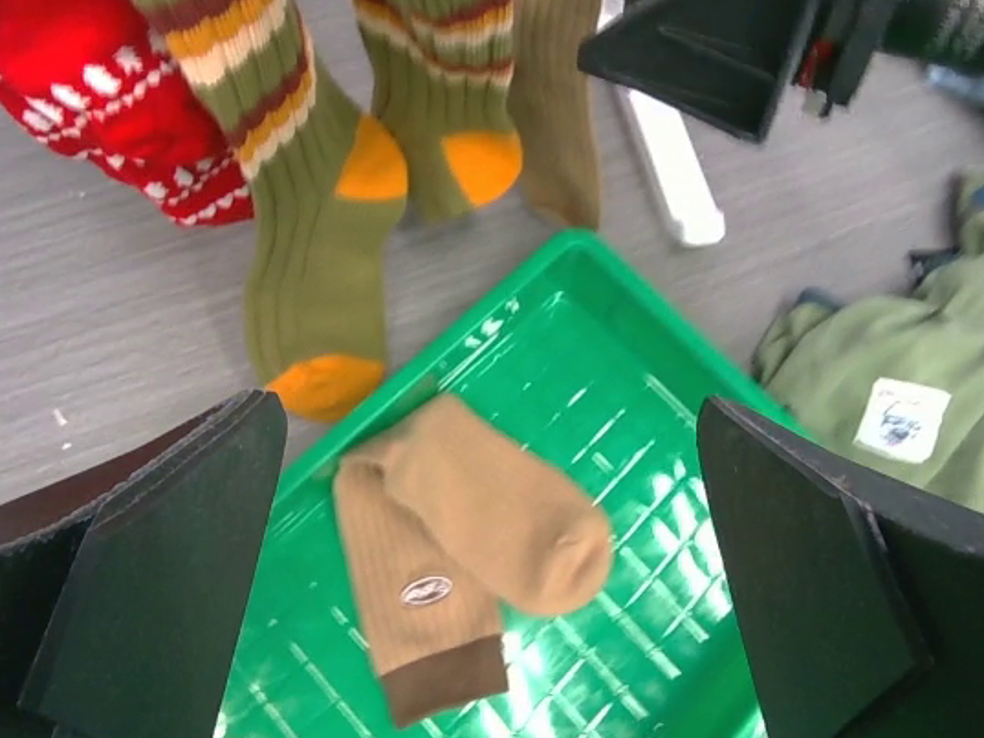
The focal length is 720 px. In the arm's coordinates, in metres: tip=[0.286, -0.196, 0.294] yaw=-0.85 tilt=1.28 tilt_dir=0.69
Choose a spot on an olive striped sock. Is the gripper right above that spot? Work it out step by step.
Olive striped sock: pixel (316, 365)
Where the gripper would land: (454, 545)
Offset right in the picture ≈ -0.080 m
Offset up in the picture ≈ 0.094 m
Picture right, in the arm's axes = (cos(yaw), sin(yaw)) = (cos(-0.85), sin(-0.85)) = (0.660, -0.751)
Picture up, in the arm's axes = (-sin(yaw), cos(yaw)) = (0.751, 0.660)
Move = offset right × picture right + offset up × picture up = -0.080 × (0.660, -0.751) + 0.094 × (0.751, 0.660) = (0.018, 0.122) m
Goal = tip + move = (0.286, -0.196) + (0.018, 0.122) = (0.304, -0.074) m
Length of the move = √(0.018² + 0.122²) = 0.123 m
Lined up (within 0.02 m)? 0.123 ≥ 0.02, so no
